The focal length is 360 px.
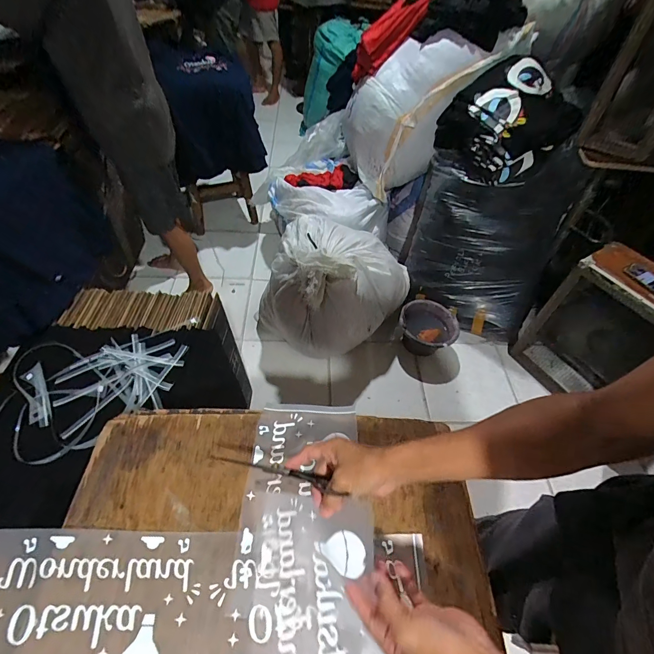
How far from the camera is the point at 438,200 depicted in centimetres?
155.5

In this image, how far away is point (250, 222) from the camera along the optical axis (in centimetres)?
231.4

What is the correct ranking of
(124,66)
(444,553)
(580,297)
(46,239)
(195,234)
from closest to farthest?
(444,553) < (124,66) < (46,239) < (580,297) < (195,234)

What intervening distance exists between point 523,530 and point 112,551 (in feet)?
1.901

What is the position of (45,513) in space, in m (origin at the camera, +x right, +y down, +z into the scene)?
(-0.509, 0.338, 0.646)

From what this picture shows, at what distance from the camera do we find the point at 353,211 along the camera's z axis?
5.717ft

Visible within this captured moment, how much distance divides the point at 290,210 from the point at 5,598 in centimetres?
163.1

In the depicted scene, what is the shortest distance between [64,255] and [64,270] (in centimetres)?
5.7

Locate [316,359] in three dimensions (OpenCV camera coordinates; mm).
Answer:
(-48, 148, 1604)

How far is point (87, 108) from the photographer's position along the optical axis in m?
1.282

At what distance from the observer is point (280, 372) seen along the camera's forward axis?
1.581 metres

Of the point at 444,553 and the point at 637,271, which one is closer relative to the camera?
the point at 444,553

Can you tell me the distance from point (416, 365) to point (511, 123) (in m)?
1.005

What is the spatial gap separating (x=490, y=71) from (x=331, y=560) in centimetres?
169.2

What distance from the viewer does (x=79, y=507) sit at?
0.530 meters

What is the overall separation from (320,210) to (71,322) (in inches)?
45.44

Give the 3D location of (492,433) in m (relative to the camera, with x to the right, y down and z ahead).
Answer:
(0.190, 0.122, 0.410)

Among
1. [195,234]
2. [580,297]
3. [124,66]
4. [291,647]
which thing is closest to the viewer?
[291,647]

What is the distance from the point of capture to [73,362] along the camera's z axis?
86.0cm

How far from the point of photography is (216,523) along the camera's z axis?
20.59 inches

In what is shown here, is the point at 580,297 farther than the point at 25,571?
Yes

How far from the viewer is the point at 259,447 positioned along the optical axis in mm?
596
